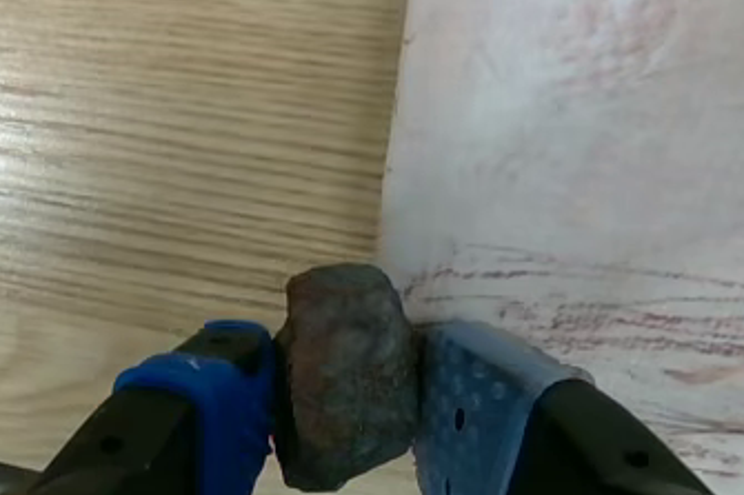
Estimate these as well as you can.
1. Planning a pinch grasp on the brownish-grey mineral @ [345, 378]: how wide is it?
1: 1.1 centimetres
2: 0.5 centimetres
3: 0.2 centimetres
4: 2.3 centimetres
4
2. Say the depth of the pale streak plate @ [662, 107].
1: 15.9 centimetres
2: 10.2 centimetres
2
